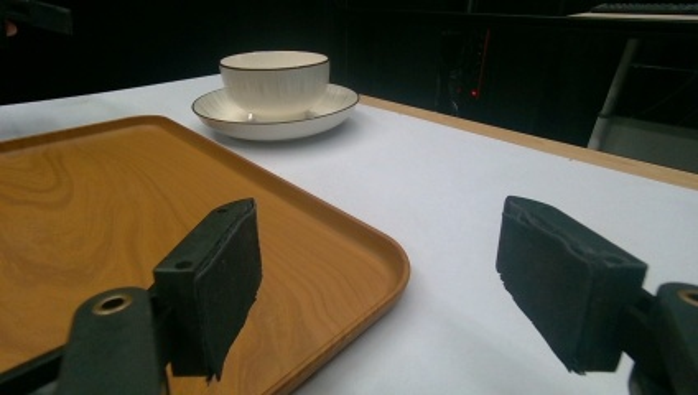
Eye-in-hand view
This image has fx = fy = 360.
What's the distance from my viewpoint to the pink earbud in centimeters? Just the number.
pink earbud not visible
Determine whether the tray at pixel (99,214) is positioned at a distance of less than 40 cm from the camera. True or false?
true
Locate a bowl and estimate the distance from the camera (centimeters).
(274,81), 33.6 cm
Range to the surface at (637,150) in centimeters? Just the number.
132.2
